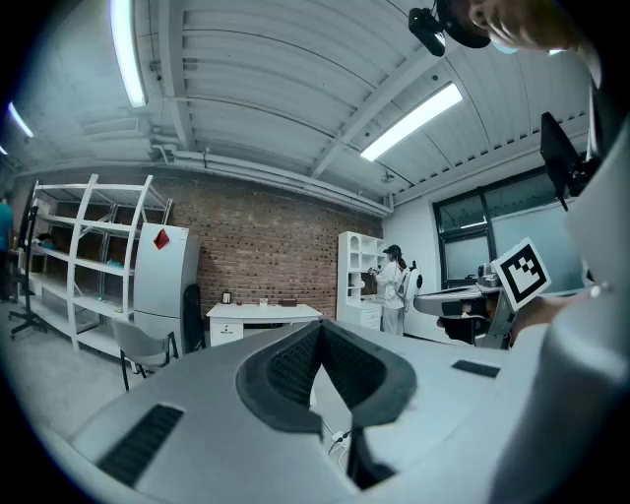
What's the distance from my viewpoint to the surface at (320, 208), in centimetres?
252.0 centimetres
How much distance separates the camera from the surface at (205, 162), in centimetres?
150.3 centimetres
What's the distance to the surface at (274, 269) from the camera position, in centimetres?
203.3 centimetres
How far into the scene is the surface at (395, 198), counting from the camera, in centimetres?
281.0 centimetres
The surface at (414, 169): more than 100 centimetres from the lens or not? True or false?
true
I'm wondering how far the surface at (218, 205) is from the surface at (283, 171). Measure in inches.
39.7 inches
